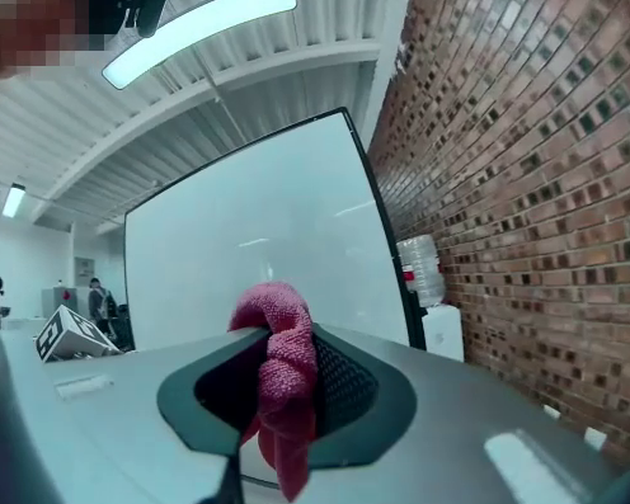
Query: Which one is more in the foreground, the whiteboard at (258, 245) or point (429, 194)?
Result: whiteboard at (258, 245)
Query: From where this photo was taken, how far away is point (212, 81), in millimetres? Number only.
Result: 1021
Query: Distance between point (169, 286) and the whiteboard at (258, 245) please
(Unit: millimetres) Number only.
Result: 421
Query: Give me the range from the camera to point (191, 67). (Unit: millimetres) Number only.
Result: 908
